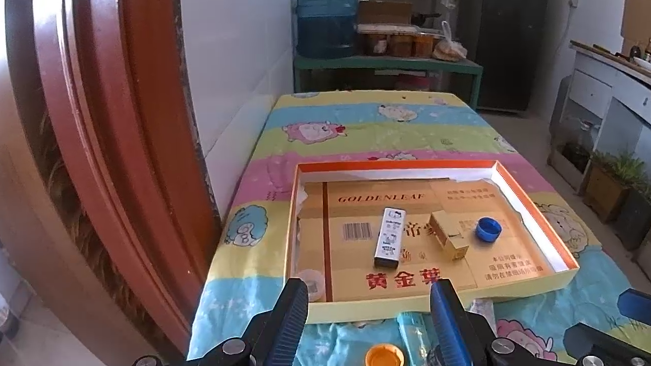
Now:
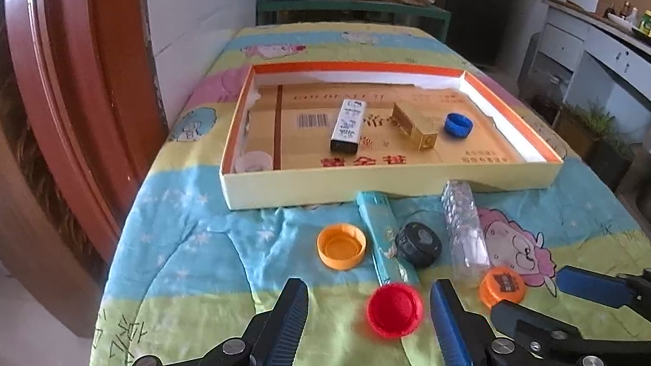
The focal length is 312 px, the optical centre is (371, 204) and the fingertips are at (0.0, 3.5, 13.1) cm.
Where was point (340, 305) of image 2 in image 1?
out of view
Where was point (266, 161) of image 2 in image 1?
[319, 279]
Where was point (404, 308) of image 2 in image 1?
out of view
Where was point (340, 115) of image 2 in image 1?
[382, 228]
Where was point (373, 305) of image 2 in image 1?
out of view
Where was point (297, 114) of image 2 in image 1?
[343, 223]
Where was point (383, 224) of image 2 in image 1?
[418, 344]
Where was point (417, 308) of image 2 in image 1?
out of view
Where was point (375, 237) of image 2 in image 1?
[411, 356]
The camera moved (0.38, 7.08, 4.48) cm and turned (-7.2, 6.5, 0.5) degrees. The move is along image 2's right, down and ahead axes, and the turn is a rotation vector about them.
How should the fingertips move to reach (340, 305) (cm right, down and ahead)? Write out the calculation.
Match in image 1: out of view, so can't triangulate
Depth by eye ≈ 17.2 cm
Right of the camera ≈ -1.8 cm
Down from the camera ≈ 5.8 cm
Offset = (right, down, depth) − fingertips = (-1.8, 5.8, 17.2) − (0.0, 3.5, 13.1) = (-1.8, 2.3, 4.1) cm
If I closed now, would that point be between the fingertips? no
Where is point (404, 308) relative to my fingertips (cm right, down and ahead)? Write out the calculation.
Match in image 1: out of view, so can't triangulate
Depth by eye ≈ 16.6 cm
Right of the camera ≈ 1.9 cm
Down from the camera ≈ 5.7 cm
Offset = (right, down, depth) − fingertips = (1.9, 5.7, 16.6) − (0.0, 3.5, 13.1) = (1.9, 2.2, 3.5) cm
If I closed now, would that point be between the fingertips? no
